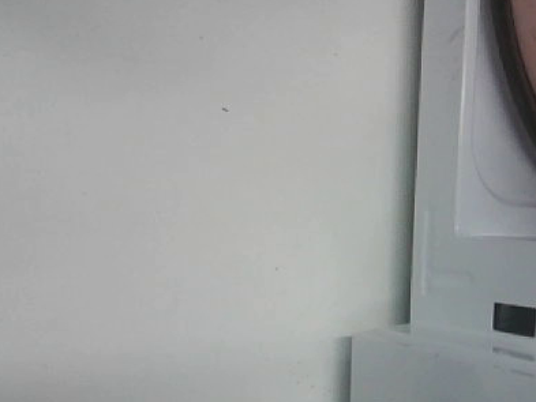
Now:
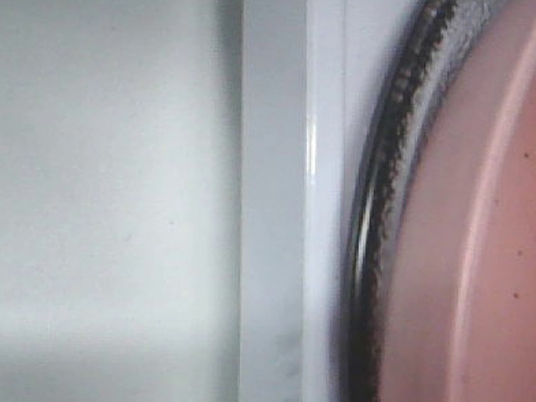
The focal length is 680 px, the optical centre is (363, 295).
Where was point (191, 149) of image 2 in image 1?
out of view
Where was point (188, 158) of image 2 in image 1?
out of view
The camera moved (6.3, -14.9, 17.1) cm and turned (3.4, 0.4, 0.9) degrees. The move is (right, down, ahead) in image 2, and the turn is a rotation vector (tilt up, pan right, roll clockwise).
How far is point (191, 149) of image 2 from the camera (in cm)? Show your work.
Match in image 1: out of view, so can't triangulate
Depth ≈ 16.0 cm
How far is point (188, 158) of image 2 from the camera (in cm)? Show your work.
Match in image 1: out of view, so can't triangulate
Depth ≈ 16.0 cm
